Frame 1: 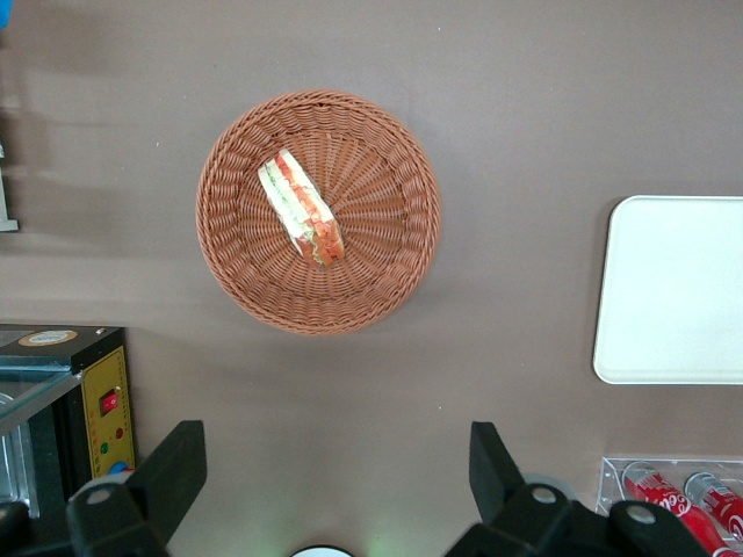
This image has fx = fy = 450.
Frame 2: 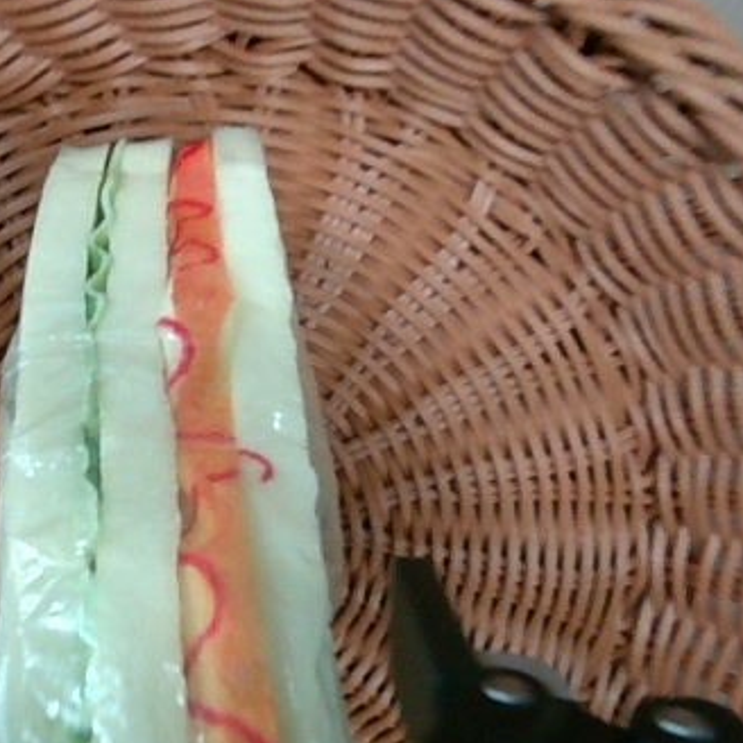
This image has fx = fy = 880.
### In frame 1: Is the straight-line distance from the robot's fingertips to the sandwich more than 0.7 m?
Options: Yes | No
No

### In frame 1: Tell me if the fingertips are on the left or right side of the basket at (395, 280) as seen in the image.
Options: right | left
left

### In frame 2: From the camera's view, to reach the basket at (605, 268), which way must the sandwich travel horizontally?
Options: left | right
right

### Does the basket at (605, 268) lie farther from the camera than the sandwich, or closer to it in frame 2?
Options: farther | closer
farther

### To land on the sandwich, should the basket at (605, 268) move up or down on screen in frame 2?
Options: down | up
down

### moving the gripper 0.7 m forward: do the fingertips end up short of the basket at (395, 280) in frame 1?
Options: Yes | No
No

